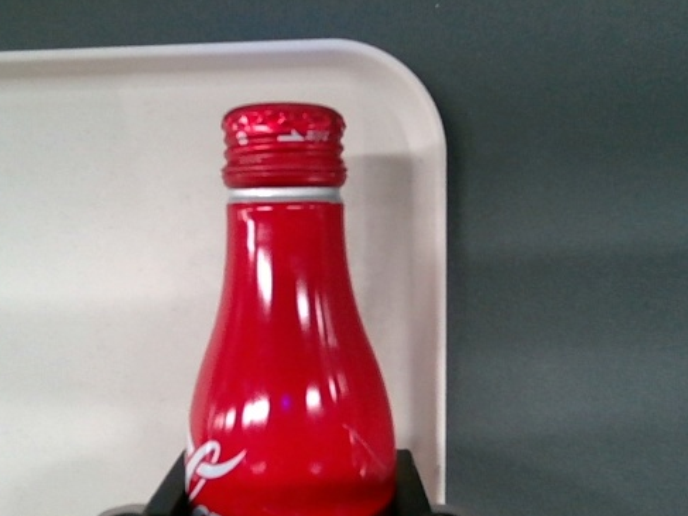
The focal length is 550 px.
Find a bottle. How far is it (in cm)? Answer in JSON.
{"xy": [291, 451], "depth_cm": 11.8}
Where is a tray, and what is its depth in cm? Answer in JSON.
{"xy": [45, 200], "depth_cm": 18.2}
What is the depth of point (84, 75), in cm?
17.8
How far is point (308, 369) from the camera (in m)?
0.12
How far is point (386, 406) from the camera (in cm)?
13.2
